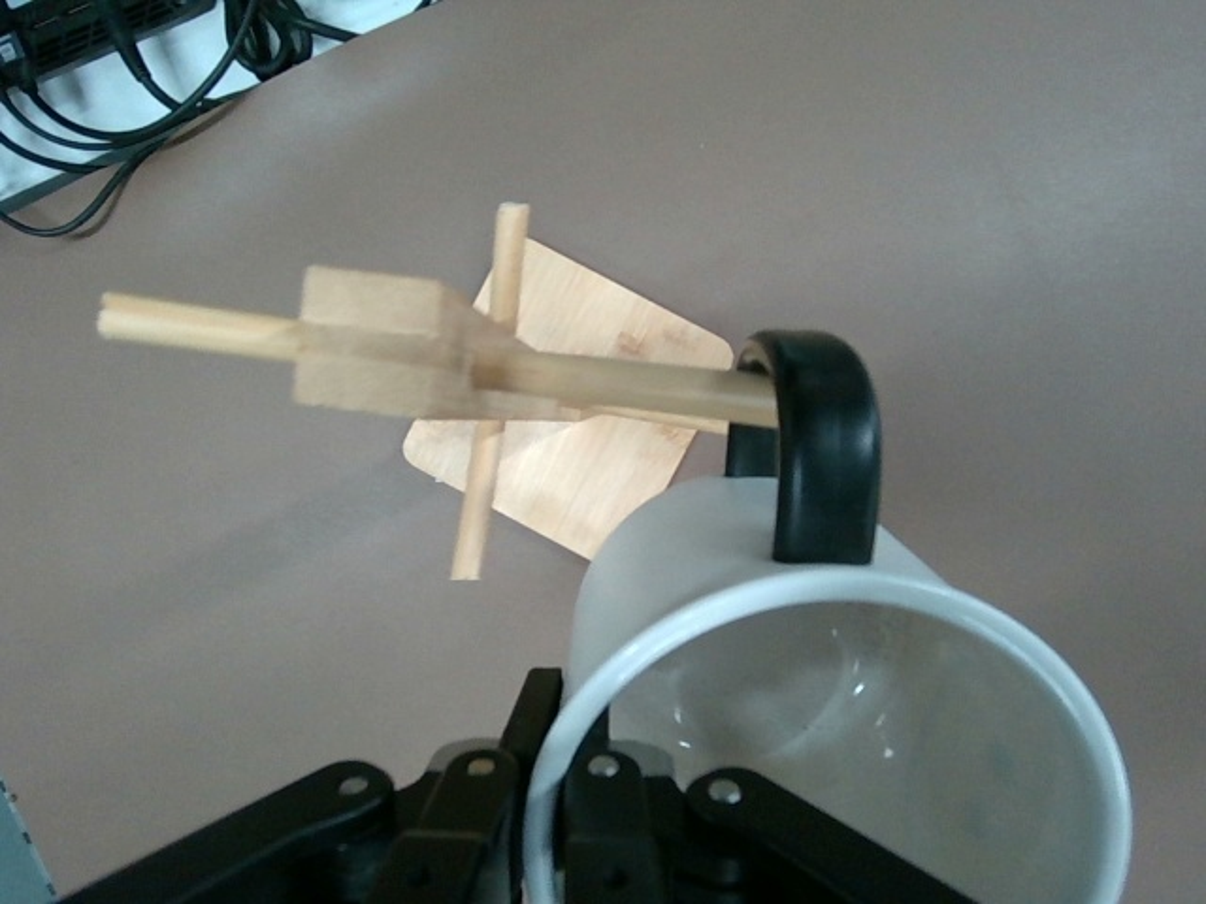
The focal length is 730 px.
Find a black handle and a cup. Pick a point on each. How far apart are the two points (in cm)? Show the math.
Black handle: pixel (820, 445), depth ≈ 11.6 cm
Cup: pixel (847, 756), depth ≈ 19.1 cm
Offset in the image plane ≈ 8.5 cm
Depth offset = 19.1 − 11.6 = 7.5 cm
Total distance = √(offset in the image plane² + depth offset²) = √(8.5² + 7.5²) = 11.3 cm
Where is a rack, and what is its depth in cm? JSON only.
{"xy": [564, 396], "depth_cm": 15.7}
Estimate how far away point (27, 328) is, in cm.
48.4
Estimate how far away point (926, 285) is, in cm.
45.7
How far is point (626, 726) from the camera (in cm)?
20.1
